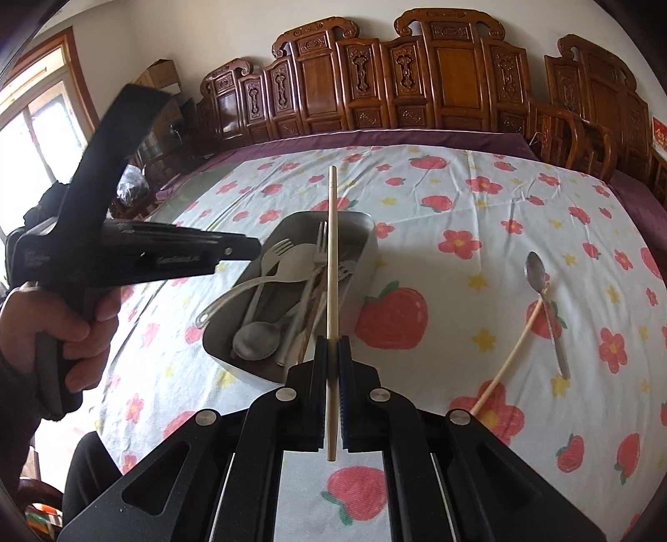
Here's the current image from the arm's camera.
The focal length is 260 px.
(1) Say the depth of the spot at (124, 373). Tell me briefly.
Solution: About 271mm from the camera.
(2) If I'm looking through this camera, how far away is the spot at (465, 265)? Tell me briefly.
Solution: About 270mm from the camera.
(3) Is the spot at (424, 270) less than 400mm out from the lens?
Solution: Yes
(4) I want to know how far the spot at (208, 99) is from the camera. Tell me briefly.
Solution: I'd say 1351mm.
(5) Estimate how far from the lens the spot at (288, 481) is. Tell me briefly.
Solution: The spot at (288, 481) sits about 161mm away.
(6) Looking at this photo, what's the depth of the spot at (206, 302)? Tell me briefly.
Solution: I'd say 329mm.
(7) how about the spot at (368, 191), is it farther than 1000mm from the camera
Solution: No
